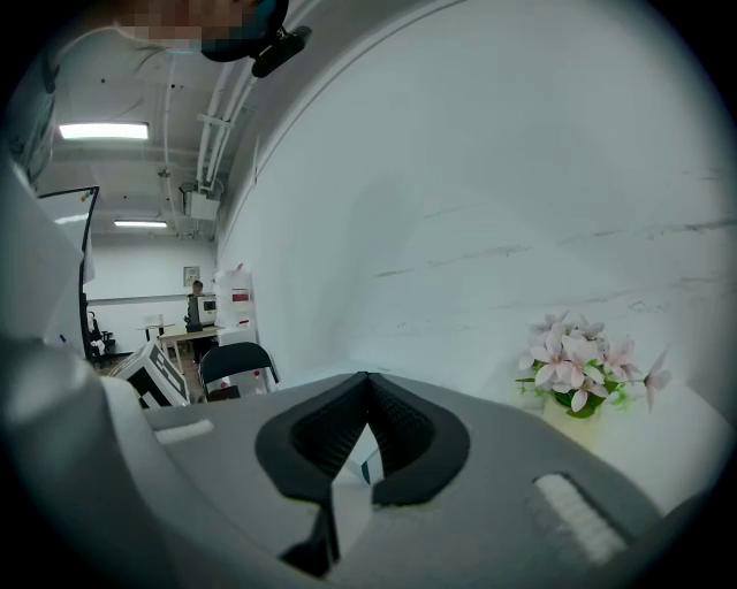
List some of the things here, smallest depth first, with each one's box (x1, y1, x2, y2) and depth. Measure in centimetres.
1. black folding chair: [199, 342, 279, 400]; 76.9 cm
2. white box: [216, 326, 257, 346]; 101.1 cm

